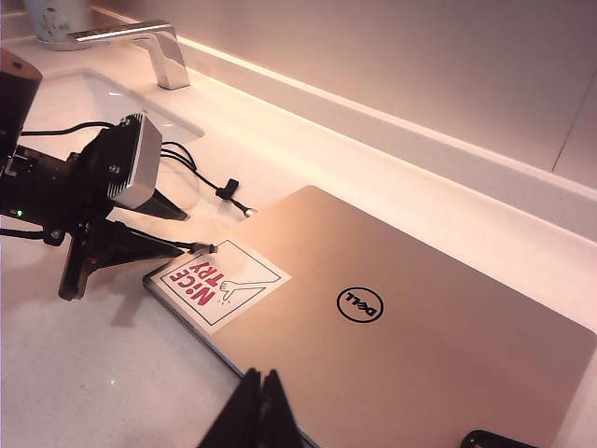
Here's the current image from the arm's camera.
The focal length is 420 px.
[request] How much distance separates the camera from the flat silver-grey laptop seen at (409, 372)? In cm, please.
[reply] About 31.3 cm
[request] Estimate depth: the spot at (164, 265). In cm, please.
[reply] About 39.4 cm
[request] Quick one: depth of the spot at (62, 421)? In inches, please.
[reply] About 11.5 in
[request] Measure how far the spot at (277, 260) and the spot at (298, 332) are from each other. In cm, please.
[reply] About 8.5 cm
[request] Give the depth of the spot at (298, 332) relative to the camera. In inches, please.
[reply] About 13.3 in
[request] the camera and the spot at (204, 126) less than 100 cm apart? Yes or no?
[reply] Yes
